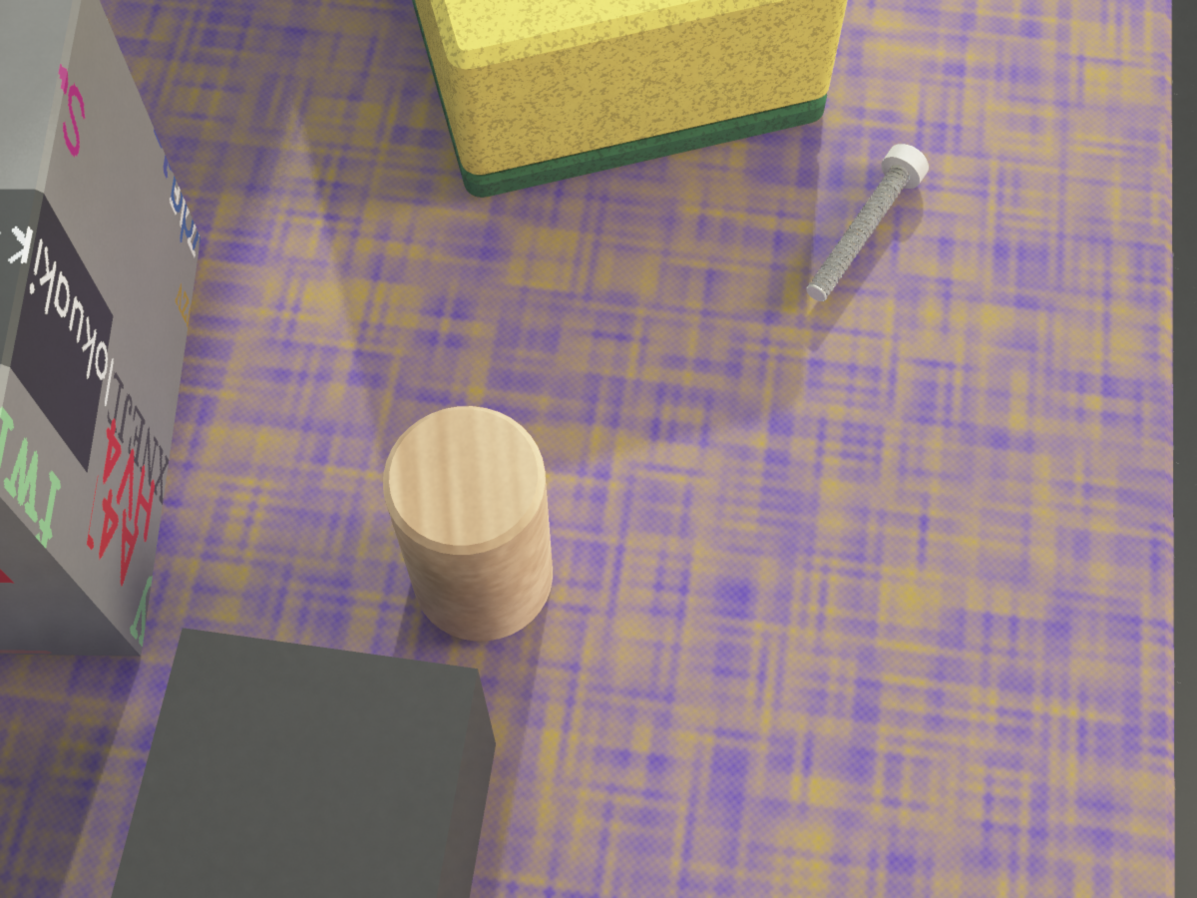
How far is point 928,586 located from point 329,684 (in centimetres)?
9.9

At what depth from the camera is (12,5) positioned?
0.21 m

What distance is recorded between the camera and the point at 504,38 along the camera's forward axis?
246 millimetres

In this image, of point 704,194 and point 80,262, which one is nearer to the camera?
point 80,262

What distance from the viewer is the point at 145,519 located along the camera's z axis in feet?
0.80

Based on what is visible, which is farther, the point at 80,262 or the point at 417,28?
the point at 417,28

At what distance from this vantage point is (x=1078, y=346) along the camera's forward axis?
0.876 ft

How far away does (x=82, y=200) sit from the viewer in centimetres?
21.4

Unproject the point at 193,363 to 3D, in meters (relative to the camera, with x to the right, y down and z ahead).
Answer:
(-0.068, -0.014, 0.266)

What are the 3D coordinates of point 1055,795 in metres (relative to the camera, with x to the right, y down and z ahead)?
(0.068, 0.052, 0.235)

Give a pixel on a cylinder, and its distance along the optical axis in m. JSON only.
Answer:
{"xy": [472, 521], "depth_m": 0.211}

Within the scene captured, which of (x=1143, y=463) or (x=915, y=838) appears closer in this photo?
(x=915, y=838)

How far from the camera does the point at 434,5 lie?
0.823 ft

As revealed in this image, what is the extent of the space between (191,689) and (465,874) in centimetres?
4.7

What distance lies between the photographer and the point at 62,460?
207 millimetres

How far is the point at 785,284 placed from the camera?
272 millimetres

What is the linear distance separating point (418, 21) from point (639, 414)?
89 millimetres

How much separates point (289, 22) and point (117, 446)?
0.10 meters
